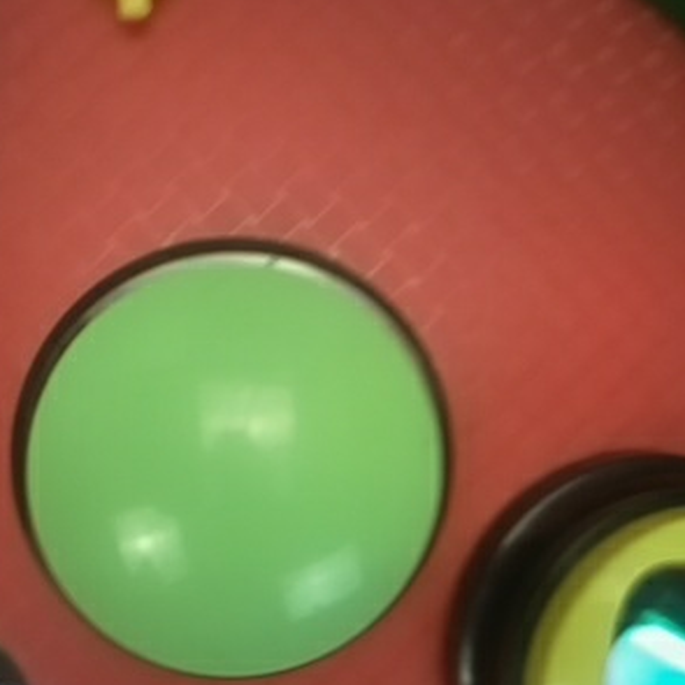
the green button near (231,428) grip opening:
0.073 meters
